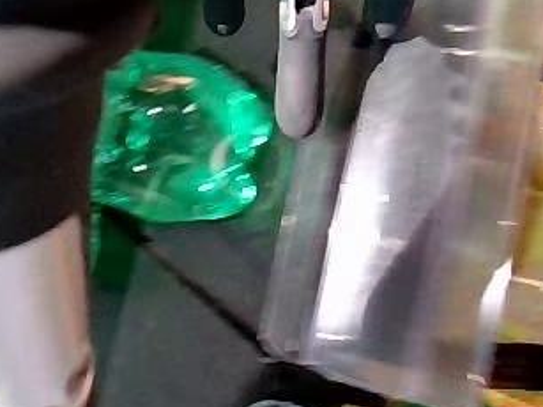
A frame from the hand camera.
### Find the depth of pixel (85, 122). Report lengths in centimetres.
6.1

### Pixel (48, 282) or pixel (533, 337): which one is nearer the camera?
pixel (48, 282)

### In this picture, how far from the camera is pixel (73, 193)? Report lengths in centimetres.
6.4

